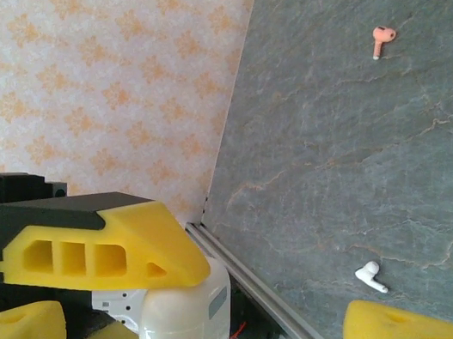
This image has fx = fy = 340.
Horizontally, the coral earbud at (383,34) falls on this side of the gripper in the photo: right
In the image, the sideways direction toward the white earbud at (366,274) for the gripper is right.
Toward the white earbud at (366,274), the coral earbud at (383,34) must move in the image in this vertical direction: down.
